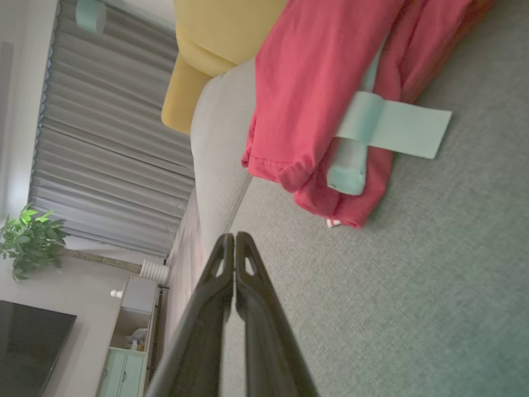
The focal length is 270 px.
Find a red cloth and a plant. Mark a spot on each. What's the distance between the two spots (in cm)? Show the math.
Red cloth: pixel (320, 46), depth ≈ 16.0 cm
Plant: pixel (31, 236), depth ≈ 291.4 cm
Gap across the image ≈ 224.2 cm
Depth gap = 291.4 − 16.0 = 275.4 cm
Straight-line distance = √(gap across the image² + depth gap²) = √(224.2² + 275.4²) = 355.1 cm
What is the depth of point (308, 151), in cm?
16.0
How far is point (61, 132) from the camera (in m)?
3.350
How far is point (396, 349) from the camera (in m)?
0.129
